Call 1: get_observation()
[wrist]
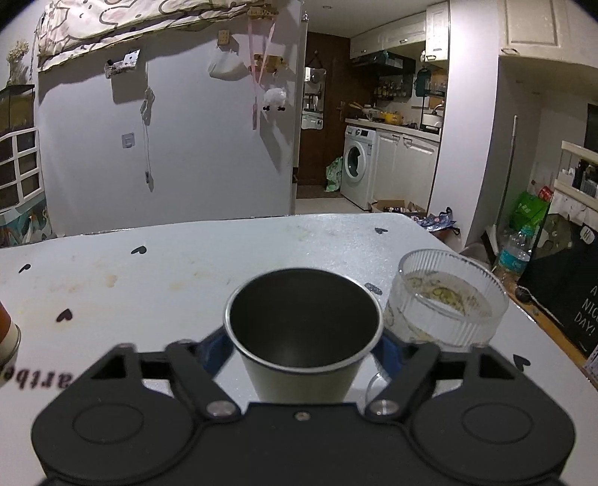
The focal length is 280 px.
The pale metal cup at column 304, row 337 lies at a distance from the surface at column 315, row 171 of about 3.264 m.
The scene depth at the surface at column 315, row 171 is 3.228 m.
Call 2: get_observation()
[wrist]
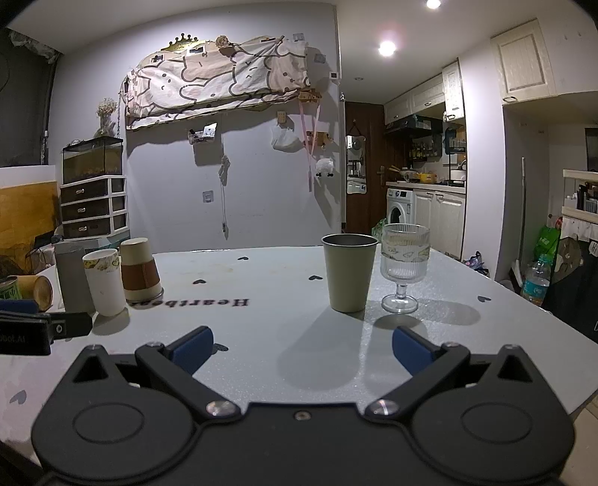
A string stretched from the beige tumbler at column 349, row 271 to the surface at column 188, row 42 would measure 1.509 m.
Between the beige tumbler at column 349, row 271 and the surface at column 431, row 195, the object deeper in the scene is the surface at column 431, row 195.
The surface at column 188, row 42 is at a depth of 1.046 m.
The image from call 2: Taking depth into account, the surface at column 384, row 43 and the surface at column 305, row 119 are 1.168 m apart.
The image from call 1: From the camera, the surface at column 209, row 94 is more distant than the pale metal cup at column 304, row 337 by 0.696 m.
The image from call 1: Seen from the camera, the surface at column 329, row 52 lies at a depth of 2.552 m.
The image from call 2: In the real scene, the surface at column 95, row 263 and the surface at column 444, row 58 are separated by 2.476 m, point to point.
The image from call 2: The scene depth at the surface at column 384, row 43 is 1.567 m.
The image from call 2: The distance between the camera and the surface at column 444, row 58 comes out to 1.568 m.
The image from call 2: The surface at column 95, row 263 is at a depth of 0.336 m.
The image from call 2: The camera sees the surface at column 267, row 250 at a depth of 0.760 m.
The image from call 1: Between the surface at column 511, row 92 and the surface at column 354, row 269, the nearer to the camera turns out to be the surface at column 354, row 269.
